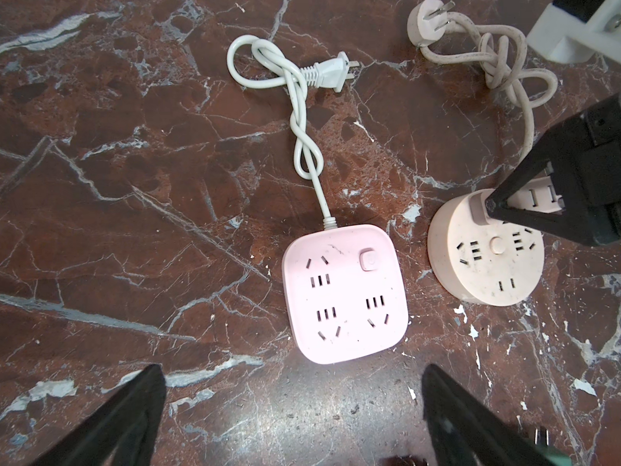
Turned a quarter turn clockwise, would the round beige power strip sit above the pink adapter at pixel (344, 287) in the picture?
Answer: No
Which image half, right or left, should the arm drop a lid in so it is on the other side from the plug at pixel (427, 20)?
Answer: Left
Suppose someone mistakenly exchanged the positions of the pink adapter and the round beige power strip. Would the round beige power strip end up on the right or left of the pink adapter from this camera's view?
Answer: Left
